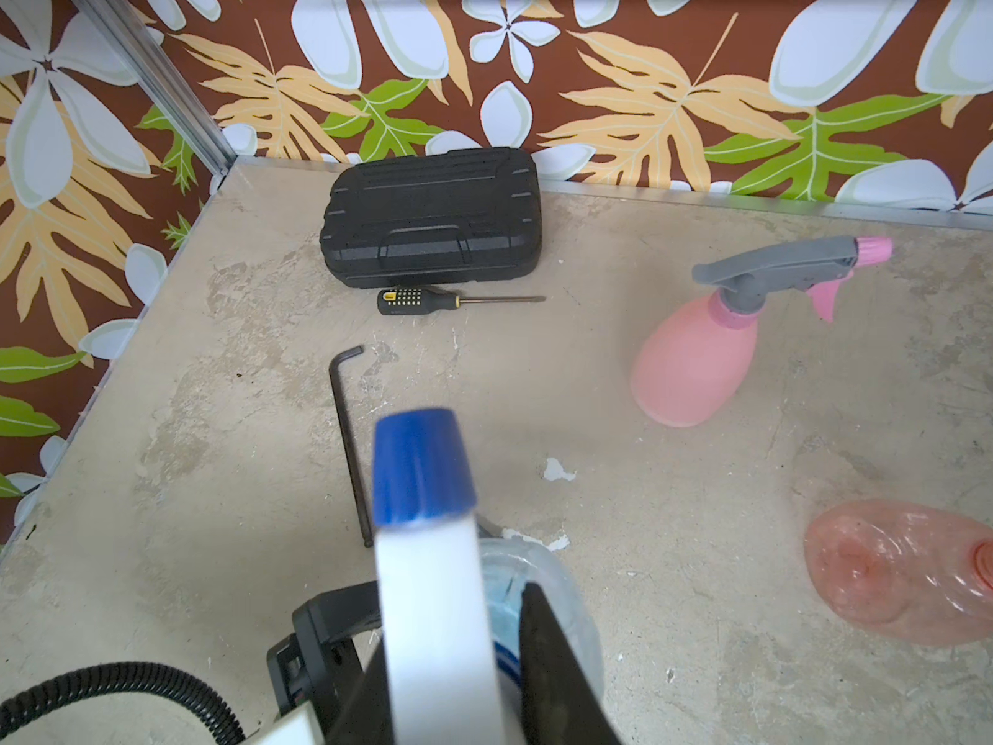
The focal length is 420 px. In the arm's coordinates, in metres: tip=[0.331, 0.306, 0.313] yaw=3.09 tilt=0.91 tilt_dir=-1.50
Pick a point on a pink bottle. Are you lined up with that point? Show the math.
Pink bottle: at (944, 578)
Going straight down, the gripper lands at: (524, 591)
Offset right in the picture ~ 0.311 m
Offset up in the picture ~ 0.010 m
Picture right, in the arm's axes = (cos(yaw), sin(yaw)) = (cos(3.09), sin(3.09)) = (-0.999, 0.052)
Picture up, in the arm's axes = (-sin(yaw), cos(yaw)) = (-0.052, -0.999)
Move = offset right * picture right + offset up * picture up = 0.311 * (-0.999, 0.052) + 0.010 * (-0.052, -0.999) = (-0.311, 0.006) m
Goal = tip + move = (0.331, 0.306) + (-0.311, 0.006) = (0.020, 0.312) m
Distance to move = sqrt((-0.311)**2 + 0.006**2) = 0.311 m
Lined up (within 0.02 m)? 0.311 >= 0.02, so no
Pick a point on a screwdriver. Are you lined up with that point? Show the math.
Screwdriver: at (406, 301)
Going straight down, the gripper lands at: (524, 591)
Offset right in the picture ~ -0.116 m
Offset up in the picture ~ 0.274 m
Picture right, in the arm's axes = (cos(yaw), sin(yaw)) = (cos(3.09), sin(3.09)) = (-0.999, 0.052)
Picture up, in the arm's axes = (-sin(yaw), cos(yaw)) = (-0.052, -0.999)
Move = offset right * picture right + offset up * picture up = -0.116 * (-0.999, 0.052) + 0.274 * (-0.052, -0.999) = (0.102, -0.280) m
Goal = tip + move = (0.331, 0.306) + (0.102, -0.280) = (0.433, 0.026) m
Distance to move = sqrt(0.102**2 + (-0.280)**2) = 0.298 m
Lined up (within 0.02 m)? 0.298 >= 0.02, so no
